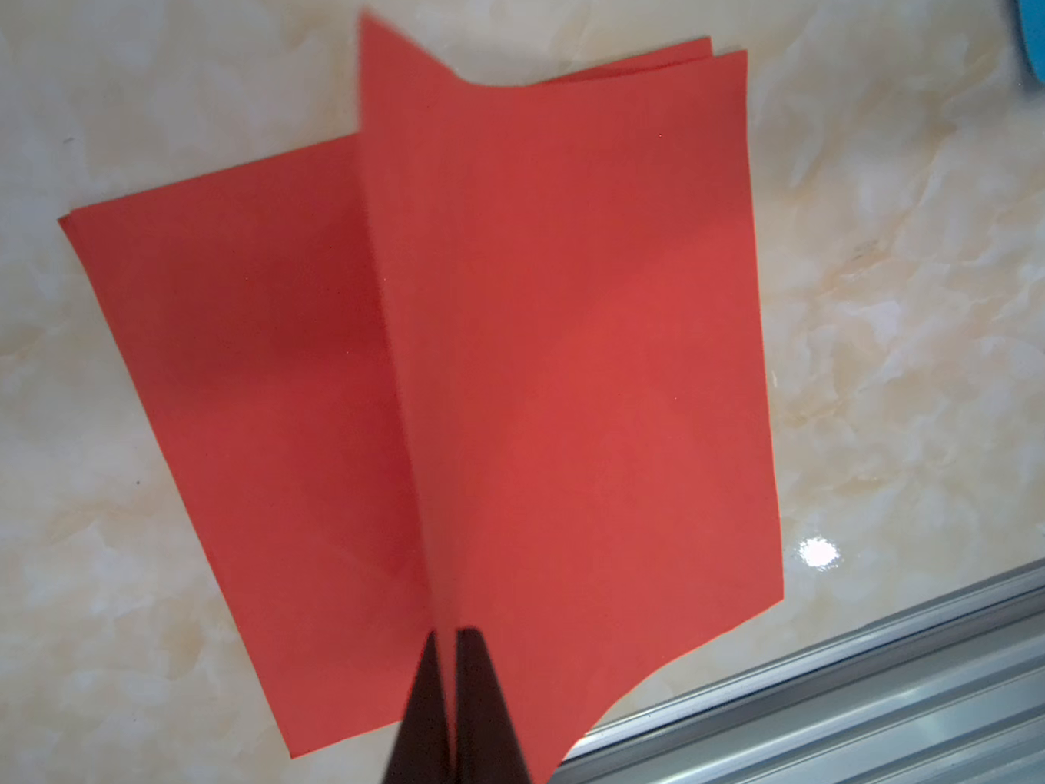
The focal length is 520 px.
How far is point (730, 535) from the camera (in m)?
0.201
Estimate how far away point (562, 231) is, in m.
0.161
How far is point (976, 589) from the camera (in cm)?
22.6
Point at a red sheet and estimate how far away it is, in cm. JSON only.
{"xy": [568, 387], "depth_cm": 17.4}
